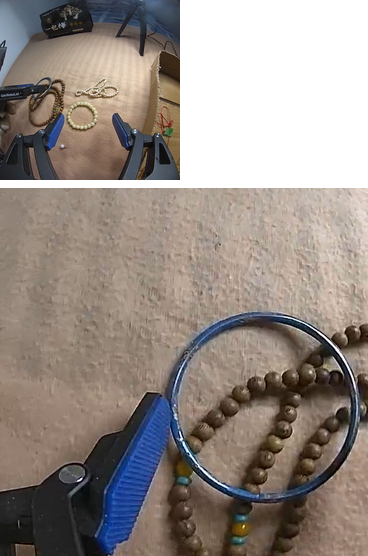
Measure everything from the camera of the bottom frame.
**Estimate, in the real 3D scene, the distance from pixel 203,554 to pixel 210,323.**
8.8 centimetres

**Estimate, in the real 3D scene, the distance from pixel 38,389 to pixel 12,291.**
4.0 centimetres

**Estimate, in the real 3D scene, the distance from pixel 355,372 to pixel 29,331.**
13.1 centimetres

